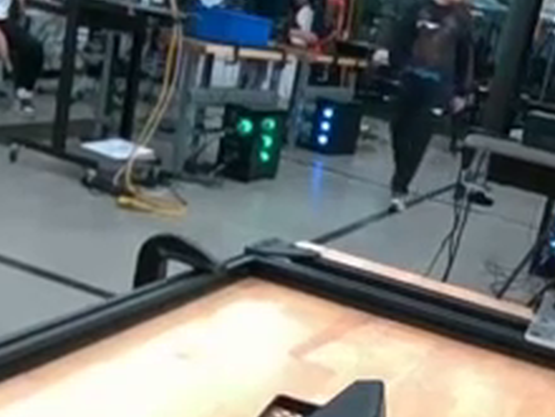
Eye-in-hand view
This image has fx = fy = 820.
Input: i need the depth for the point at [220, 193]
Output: ~4.43 meters.
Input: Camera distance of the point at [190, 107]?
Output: ~4.67 meters.
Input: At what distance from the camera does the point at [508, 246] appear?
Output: ~3.60 meters.
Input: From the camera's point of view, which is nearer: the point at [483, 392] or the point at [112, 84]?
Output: The point at [483, 392].
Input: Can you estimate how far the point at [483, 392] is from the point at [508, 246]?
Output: ~3.09 meters.
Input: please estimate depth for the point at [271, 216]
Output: ~4.16 meters.
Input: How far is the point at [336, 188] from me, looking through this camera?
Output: ~4.96 meters.
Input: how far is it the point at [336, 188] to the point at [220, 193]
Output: ~0.83 meters.
